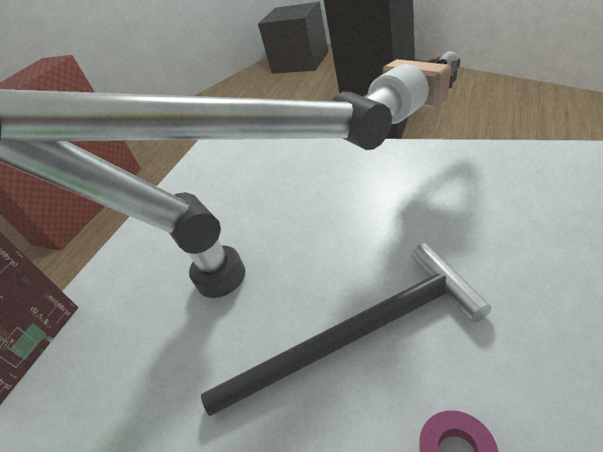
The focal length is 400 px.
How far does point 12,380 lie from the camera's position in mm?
514

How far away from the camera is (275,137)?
0.442 metres

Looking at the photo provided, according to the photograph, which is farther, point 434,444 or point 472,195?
point 472,195

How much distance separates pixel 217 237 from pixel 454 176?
0.374 m

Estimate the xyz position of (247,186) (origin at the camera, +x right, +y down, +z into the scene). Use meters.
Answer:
(-0.097, -0.072, 0.727)

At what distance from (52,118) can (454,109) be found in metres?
2.452

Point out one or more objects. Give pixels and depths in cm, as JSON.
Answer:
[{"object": "hammer", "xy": [355, 329], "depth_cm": 44.4}]

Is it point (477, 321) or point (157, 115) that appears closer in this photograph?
point (157, 115)

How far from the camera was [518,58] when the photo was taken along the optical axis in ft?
8.068

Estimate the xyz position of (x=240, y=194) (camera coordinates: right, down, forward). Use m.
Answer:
(-0.108, -0.057, 0.714)

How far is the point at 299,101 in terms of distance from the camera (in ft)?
1.467

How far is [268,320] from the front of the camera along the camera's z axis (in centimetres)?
50.6

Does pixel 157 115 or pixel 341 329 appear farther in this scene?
pixel 341 329

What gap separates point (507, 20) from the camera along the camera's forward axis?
237.9cm

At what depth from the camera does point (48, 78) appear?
6.967ft

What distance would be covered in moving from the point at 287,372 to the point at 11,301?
0.367 m

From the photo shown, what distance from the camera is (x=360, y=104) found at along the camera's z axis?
0.466 meters

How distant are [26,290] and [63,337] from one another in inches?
3.39
